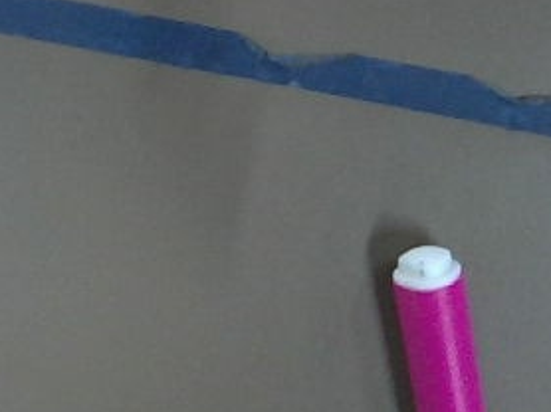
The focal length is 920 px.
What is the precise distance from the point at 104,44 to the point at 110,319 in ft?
0.212

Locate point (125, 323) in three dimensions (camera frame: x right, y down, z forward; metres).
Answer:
(-0.035, 0.028, 0.217)

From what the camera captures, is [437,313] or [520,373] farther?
[520,373]

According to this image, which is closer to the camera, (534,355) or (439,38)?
(439,38)

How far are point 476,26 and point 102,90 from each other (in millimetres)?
84

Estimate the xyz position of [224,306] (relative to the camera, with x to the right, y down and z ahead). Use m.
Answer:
(-0.012, 0.023, 0.217)

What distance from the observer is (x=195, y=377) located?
22.2cm

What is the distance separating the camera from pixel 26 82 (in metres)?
0.201

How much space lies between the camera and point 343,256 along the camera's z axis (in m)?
0.216

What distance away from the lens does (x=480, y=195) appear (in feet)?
0.701

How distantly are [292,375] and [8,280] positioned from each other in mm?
70

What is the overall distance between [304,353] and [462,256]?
0.044 m

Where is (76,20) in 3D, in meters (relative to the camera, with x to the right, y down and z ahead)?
(-0.043, -0.040, 0.197)

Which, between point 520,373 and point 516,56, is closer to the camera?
point 516,56

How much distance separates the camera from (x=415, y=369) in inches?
8.41

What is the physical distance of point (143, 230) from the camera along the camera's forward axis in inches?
8.32

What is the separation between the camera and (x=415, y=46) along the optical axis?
204mm

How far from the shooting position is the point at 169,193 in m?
0.209

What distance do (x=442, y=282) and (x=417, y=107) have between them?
39mm

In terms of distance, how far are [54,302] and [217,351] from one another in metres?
0.040

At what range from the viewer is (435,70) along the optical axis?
205 mm
